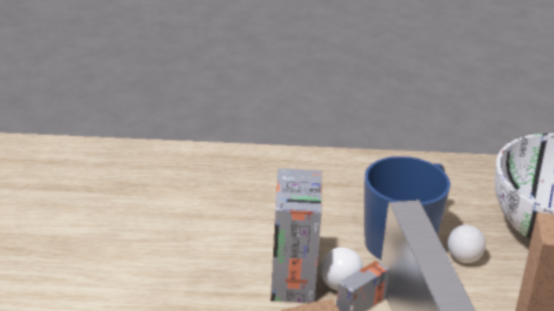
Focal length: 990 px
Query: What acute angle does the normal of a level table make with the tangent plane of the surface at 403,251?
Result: about 1 deg
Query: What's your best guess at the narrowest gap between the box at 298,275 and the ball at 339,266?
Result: about 0.5 cm
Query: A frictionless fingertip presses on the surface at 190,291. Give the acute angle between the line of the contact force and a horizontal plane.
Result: about 90 deg
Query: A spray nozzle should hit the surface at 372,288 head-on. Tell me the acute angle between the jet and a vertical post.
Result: about 89 deg
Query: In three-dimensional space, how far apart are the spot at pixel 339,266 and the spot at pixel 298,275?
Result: about 4.3 cm
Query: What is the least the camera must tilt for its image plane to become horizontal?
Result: about 57 deg
